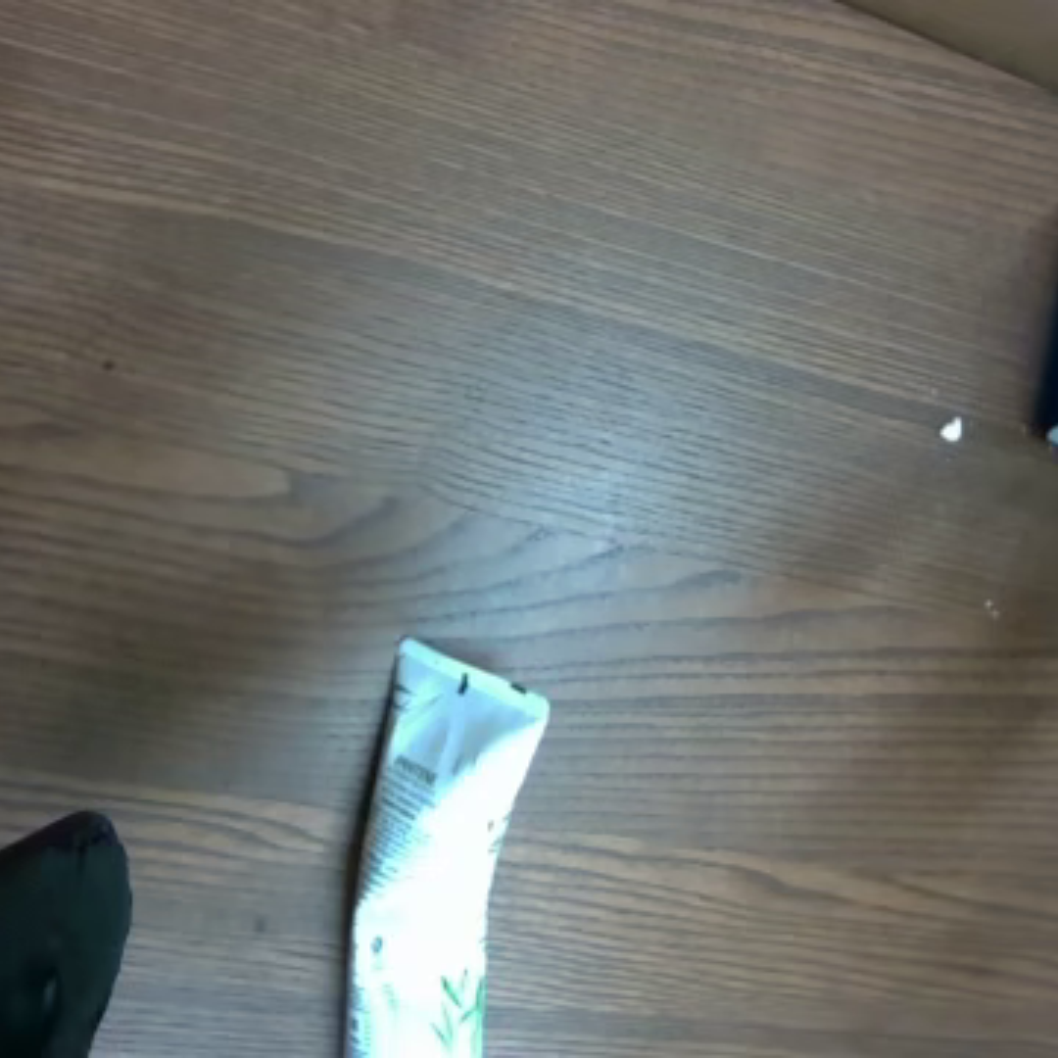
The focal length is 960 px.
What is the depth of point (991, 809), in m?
0.450
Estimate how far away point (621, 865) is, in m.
0.399
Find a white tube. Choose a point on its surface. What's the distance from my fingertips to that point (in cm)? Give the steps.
Where the fingertips would meet: pixel (600, 870), depth: about 9.5 cm
White tube: pixel (465, 718), depth: about 33.6 cm
Ahead = object depth - fingertip depth = 33.6 - 9.5 = 24.1 cm
Right of the fingertips: about -5.0 cm
Down from the fingertips: about 3.2 cm
Straight-line distance = sqrt(ahead^2 + right^2 + down^2) = sqrt(24.1^2 + (-5.0)^2 + 3.2^2) = 24.8 cm
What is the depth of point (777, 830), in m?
0.418
